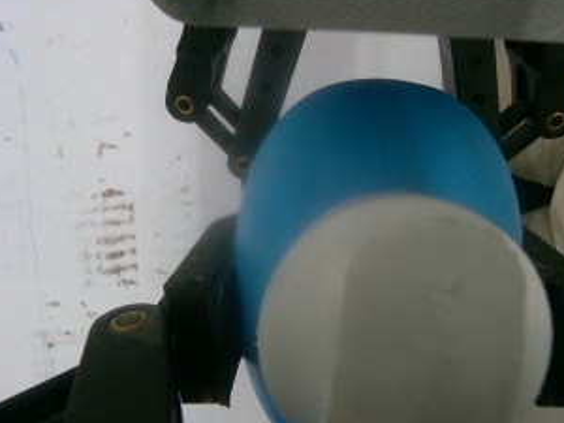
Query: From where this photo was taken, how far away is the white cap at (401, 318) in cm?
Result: 5.6 centimeters.
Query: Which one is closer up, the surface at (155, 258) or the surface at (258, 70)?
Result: The surface at (258, 70) is the nearer one.
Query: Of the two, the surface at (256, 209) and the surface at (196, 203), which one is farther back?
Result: The surface at (196, 203) is the more distant one.
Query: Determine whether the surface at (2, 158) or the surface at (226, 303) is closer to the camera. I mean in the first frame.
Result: It looks like the surface at (226, 303) is nearer.
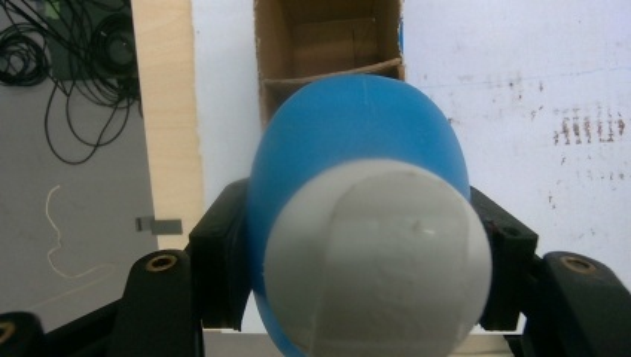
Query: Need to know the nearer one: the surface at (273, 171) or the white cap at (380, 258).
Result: The white cap at (380, 258), it seems.
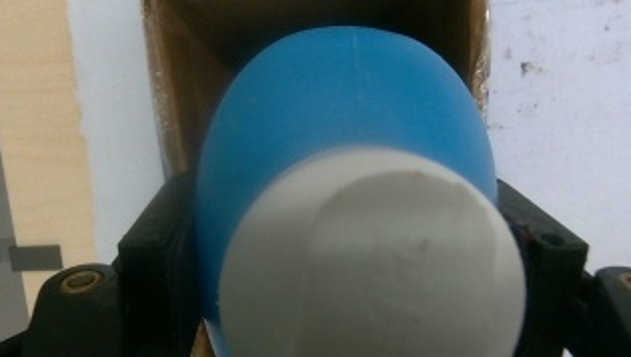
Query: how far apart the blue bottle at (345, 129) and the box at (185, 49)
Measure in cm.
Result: Estimated: 9.6 centimeters.
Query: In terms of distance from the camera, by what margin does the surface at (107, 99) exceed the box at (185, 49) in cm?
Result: 15.6 centimeters, approximately.
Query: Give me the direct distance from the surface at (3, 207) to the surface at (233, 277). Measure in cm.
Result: approx 130.3 centimeters
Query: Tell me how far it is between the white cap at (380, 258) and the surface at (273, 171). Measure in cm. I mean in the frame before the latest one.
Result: Straight line: 3.4 centimeters.
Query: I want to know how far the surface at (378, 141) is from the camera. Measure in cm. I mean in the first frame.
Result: I'd estimate 7.3 centimeters.
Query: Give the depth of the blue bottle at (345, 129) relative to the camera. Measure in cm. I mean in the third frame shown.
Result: Looks like 7.1 centimeters.
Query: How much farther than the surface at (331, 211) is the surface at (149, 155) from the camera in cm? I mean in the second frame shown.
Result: It's 37.6 centimeters farther away.
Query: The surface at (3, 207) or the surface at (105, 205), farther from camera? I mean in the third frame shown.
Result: The surface at (3, 207), I'd say.
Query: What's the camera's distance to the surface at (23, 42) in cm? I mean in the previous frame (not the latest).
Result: It's roughly 111.4 centimeters from the lens.
